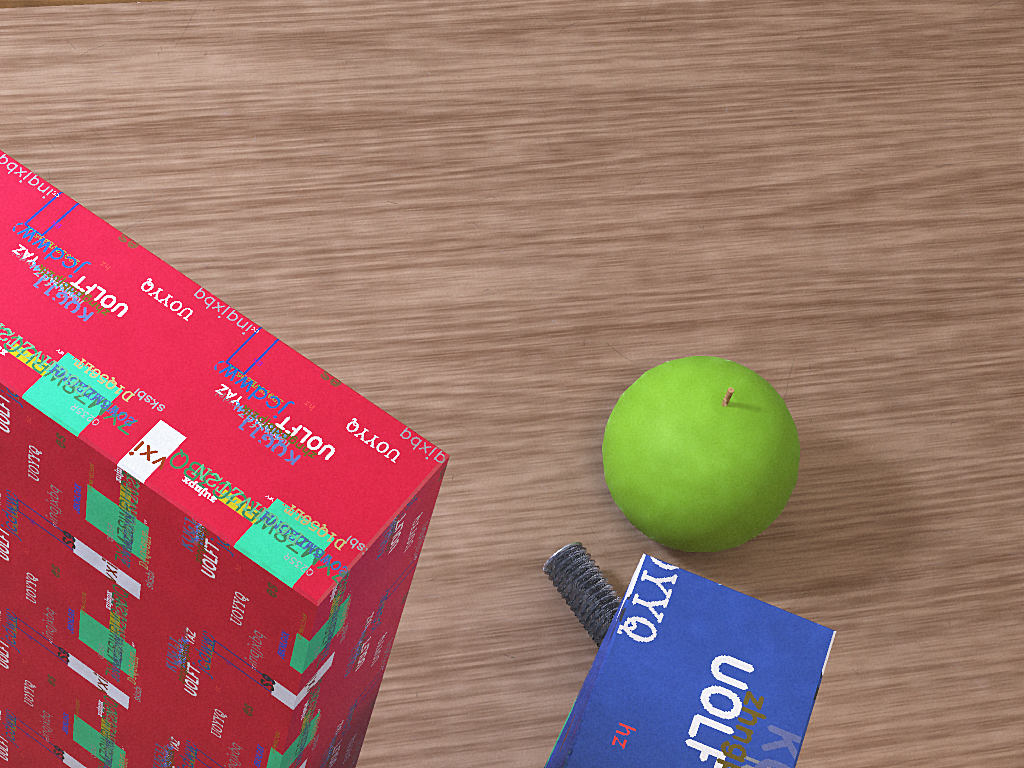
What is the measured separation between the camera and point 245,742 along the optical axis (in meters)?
0.604

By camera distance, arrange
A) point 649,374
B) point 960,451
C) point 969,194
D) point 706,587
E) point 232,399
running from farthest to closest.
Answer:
point 969,194, point 960,451, point 649,374, point 706,587, point 232,399

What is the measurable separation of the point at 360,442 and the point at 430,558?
372mm

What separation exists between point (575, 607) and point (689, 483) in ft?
0.227

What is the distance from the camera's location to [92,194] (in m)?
0.996

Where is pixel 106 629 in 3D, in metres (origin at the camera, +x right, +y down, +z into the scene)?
(-0.109, 0.066, 0.608)

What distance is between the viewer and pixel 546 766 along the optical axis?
770 millimetres

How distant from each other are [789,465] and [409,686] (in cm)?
17.7

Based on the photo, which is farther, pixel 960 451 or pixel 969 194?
pixel 969 194

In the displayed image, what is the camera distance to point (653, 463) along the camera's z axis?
0.897 meters

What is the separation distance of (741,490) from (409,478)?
36.3 centimetres

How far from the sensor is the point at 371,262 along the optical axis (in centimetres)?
100.3

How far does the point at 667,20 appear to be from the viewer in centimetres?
112.3

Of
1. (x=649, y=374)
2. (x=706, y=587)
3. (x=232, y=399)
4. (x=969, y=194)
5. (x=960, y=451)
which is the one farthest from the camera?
(x=969, y=194)

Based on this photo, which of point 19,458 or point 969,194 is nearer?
point 19,458

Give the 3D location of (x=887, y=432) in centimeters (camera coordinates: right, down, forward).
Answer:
(16.7, 2.2, 100.3)

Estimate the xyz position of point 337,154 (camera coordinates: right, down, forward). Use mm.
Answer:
(-80, -106, 1035)

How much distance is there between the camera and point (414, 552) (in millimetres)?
591

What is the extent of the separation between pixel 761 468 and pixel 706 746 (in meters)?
0.275

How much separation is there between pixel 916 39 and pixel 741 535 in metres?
0.353

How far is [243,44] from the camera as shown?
1062mm

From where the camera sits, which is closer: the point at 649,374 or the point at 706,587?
the point at 706,587

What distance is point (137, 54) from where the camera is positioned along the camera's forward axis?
41.19 inches
